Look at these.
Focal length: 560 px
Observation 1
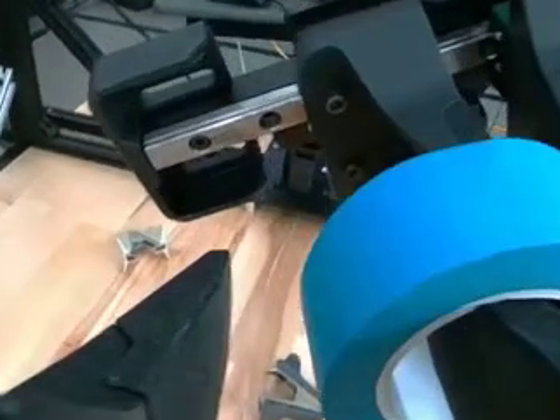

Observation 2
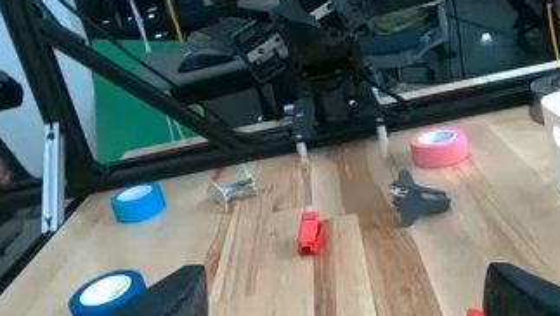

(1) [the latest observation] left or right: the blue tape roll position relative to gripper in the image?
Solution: Left
